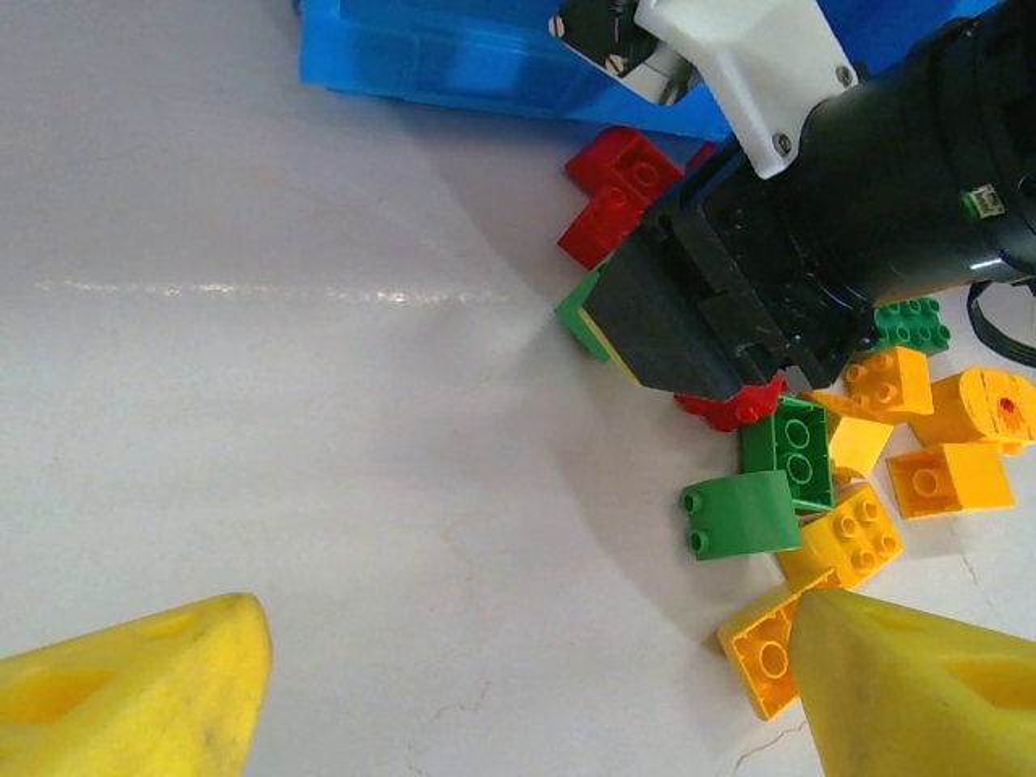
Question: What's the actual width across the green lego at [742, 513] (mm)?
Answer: ~41 mm

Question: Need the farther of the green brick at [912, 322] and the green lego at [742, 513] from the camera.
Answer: The green brick

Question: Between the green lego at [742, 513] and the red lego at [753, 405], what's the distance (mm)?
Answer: ~46 mm

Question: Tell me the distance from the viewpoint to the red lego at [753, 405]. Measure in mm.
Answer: ~267 mm

